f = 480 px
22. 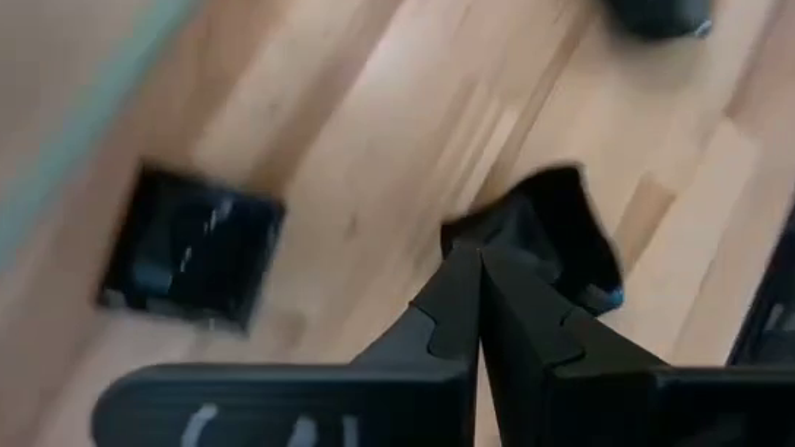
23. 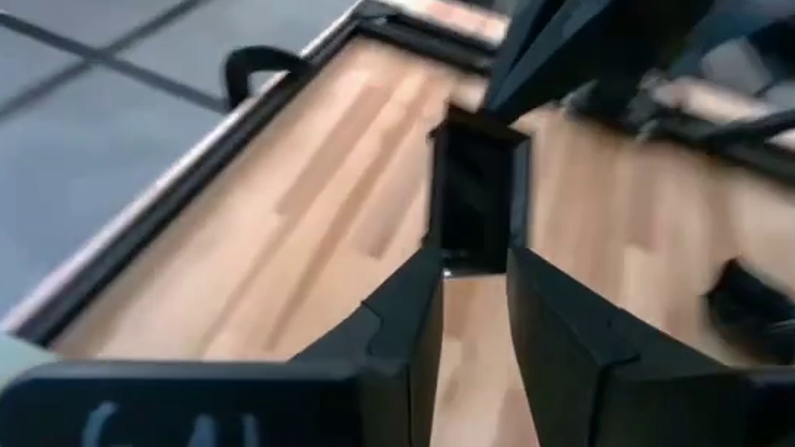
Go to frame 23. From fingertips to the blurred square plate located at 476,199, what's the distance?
2.4 in.
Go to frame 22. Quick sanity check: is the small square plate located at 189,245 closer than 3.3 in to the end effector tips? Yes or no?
No.
